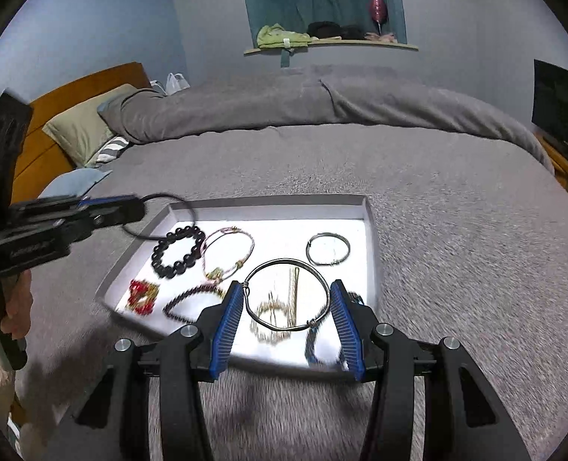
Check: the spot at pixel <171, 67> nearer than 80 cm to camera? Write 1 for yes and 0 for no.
0
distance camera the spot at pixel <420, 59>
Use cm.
Close to 137.9 cm.
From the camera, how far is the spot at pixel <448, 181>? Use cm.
It's 30.6 cm away.
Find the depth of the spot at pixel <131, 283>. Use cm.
Looks like 22.8 cm.
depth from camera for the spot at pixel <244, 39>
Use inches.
Estimated at 62.6 in.
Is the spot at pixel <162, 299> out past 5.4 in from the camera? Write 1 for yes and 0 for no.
1
